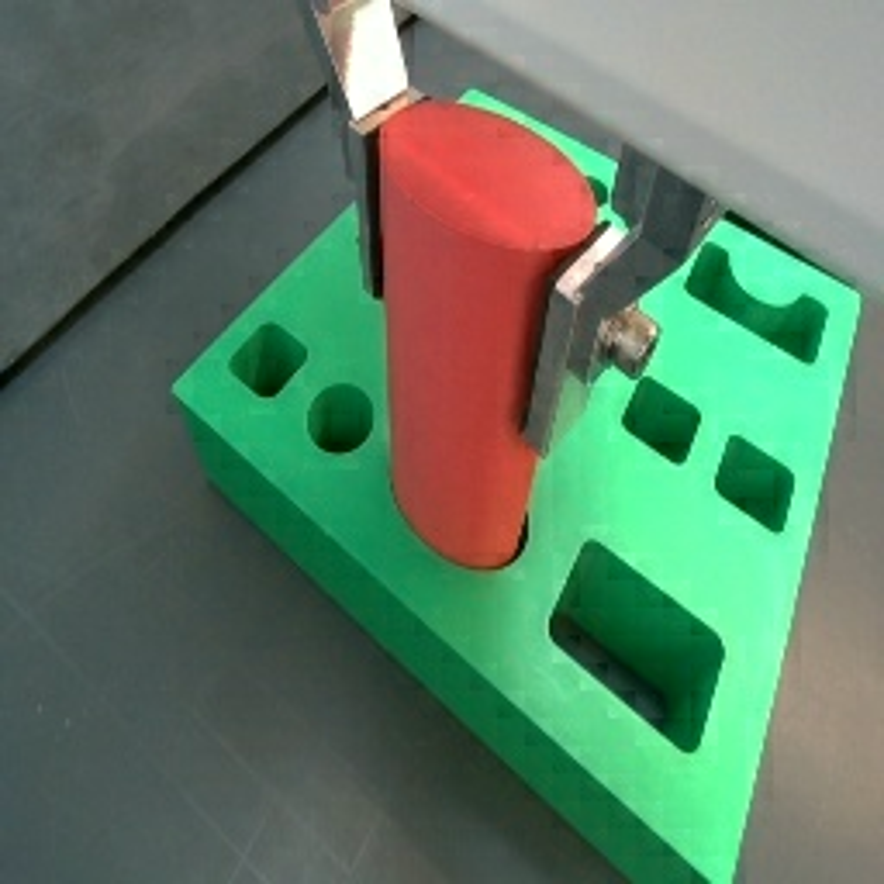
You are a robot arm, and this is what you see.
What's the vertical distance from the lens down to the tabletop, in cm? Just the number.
21.6

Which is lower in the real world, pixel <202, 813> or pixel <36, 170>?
pixel <202, 813>

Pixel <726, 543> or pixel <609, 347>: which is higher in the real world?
pixel <609, 347>

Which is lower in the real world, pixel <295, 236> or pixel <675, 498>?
pixel <295, 236>

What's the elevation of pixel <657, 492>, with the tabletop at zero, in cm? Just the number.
4.8

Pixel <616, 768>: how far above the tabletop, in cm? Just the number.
4.7

